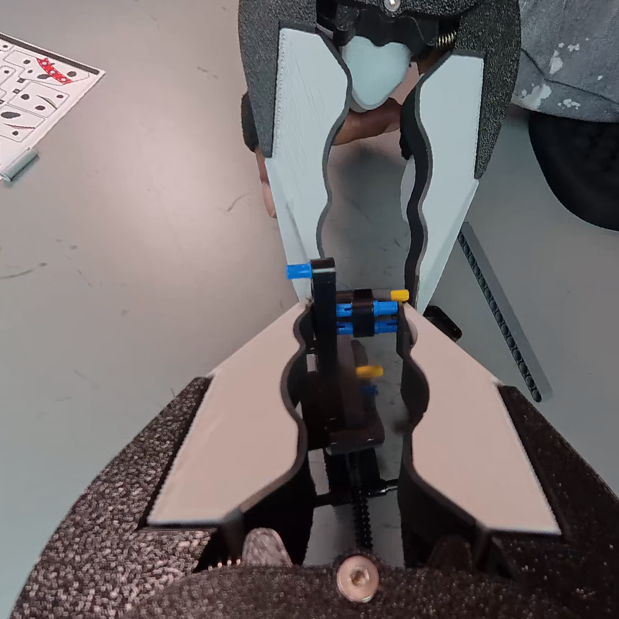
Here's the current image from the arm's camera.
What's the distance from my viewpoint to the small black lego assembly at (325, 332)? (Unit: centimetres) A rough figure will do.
That's 14 centimetres.
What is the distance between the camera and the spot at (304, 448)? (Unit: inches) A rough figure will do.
3 inches from the camera.
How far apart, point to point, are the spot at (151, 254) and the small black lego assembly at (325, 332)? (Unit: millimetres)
129 millimetres
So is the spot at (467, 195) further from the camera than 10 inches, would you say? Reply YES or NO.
NO
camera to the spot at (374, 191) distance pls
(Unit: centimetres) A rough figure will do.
It's roughly 25 centimetres from the lens.
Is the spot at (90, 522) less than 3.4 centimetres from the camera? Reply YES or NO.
NO
